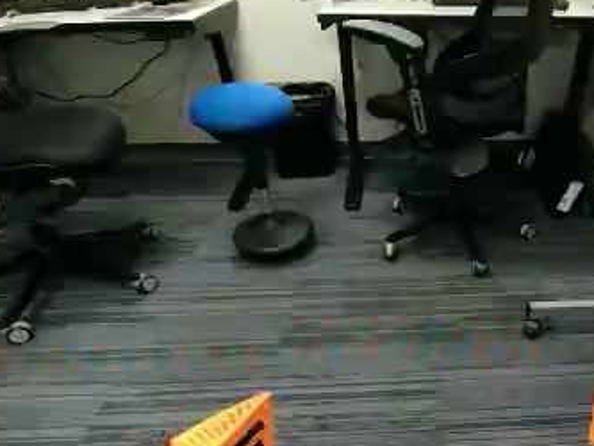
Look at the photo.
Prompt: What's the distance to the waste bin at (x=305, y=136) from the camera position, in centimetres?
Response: 235.1 cm.

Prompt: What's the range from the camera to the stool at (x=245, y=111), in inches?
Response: 59.2 in.

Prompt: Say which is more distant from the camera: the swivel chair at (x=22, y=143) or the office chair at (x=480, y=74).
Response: The swivel chair.

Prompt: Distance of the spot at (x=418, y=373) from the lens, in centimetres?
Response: 118.4 cm.

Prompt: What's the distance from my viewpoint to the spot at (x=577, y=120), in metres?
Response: 1.994 m.

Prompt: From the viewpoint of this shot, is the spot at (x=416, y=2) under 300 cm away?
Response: Yes.

